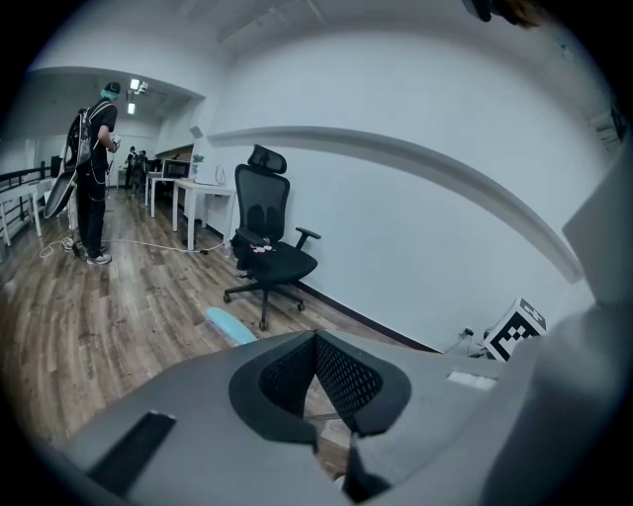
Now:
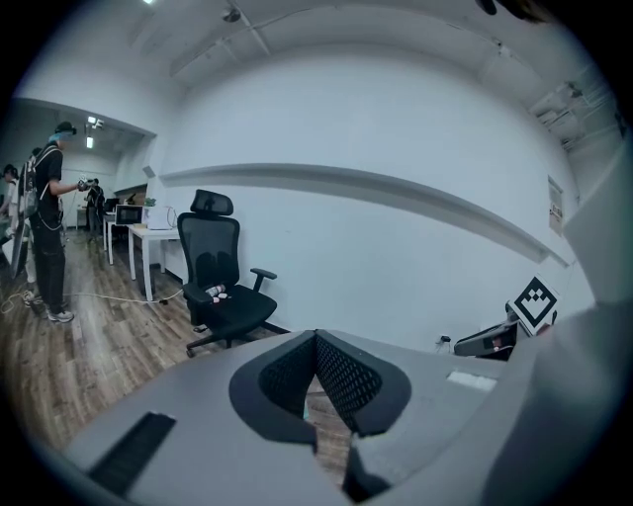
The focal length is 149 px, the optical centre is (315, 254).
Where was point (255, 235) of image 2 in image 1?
[303, 196]
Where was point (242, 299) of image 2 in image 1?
[285, 254]
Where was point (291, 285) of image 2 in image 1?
[331, 248]
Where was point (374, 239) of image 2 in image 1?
[422, 215]
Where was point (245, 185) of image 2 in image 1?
[297, 147]
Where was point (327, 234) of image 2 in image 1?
[377, 203]
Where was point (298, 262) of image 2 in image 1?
[343, 226]
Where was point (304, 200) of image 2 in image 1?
[357, 166]
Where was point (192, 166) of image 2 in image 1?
[244, 127]
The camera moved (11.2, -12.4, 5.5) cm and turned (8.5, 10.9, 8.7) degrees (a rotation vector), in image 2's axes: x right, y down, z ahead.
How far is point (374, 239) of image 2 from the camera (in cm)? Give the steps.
In image 1: (422, 215)
Lens distortion: too large to triangulate
Depth ≈ 104.3 cm
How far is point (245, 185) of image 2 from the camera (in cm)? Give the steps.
In image 1: (297, 147)
Lens distortion: too large to triangulate
Depth ≈ 125.4 cm
